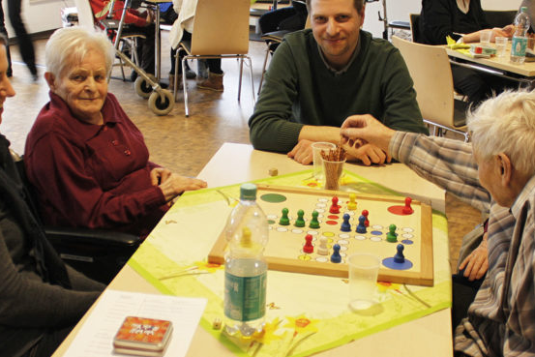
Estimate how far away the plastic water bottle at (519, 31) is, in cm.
400.8
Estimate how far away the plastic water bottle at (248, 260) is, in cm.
136.8
